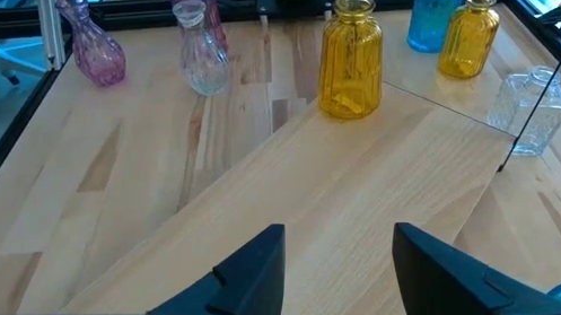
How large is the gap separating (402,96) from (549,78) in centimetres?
14.2

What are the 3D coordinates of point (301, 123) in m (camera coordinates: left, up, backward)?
(-0.023, 0.035, -0.384)

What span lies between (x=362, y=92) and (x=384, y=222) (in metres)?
0.135

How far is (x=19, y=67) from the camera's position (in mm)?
2065

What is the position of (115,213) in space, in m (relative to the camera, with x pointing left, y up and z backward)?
(0.166, -0.058, -0.383)

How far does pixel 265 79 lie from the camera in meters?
0.522

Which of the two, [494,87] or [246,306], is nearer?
[246,306]

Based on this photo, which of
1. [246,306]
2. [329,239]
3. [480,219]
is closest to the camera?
[246,306]

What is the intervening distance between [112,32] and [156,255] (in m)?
0.496

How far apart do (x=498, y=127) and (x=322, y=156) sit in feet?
0.662

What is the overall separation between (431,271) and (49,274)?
36.8 centimetres

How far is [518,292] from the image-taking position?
0.060 meters

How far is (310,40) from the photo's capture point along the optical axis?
584 millimetres

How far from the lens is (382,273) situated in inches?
10.43

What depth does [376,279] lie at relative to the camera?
26.3 cm

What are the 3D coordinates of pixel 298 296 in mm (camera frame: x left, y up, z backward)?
(-13, -100, -261)

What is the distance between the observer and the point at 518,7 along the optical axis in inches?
23.16

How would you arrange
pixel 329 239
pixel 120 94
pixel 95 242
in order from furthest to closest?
pixel 120 94
pixel 95 242
pixel 329 239

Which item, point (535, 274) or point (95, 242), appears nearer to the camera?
point (535, 274)

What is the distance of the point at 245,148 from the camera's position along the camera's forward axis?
43.1 centimetres

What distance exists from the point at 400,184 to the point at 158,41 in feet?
1.558

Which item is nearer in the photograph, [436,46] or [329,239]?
[329,239]

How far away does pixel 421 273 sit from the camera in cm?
8.2
